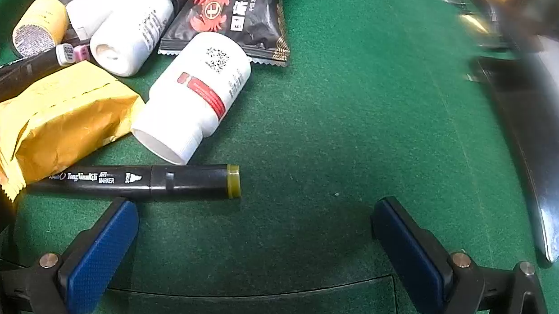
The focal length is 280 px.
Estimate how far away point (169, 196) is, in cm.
11.4
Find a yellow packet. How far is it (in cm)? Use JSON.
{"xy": [56, 115], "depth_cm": 10.0}
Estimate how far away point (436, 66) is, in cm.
16.6
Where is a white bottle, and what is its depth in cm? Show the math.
Position in the image: (196, 93)
Edges: (162, 72), (221, 119)
Span in pixels = sqrt((221 - 162)**2 + (119 - 72)**2) = 75 px
True span ~ 3.4 cm
Distance = focal length * true span / span in pixels = 280 * 3.4 / 75 = 12.7 cm
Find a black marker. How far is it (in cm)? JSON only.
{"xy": [142, 181], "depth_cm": 11.3}
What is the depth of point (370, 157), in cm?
13.1
